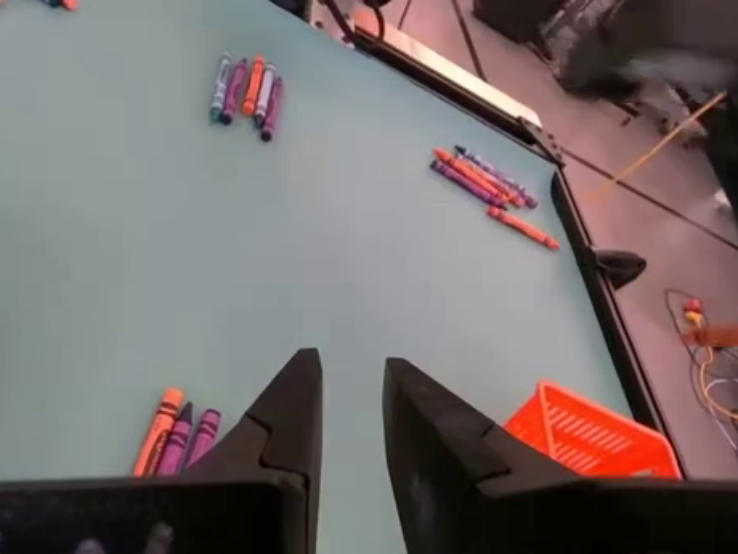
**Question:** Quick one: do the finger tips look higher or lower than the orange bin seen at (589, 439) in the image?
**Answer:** Higher

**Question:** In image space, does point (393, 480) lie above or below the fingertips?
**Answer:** Below

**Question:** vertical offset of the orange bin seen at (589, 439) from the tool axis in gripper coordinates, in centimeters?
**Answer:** 14.7 centimeters down

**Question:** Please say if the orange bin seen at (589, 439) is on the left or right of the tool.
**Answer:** Right

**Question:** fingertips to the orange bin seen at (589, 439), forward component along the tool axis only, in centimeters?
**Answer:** 18.0 centimeters

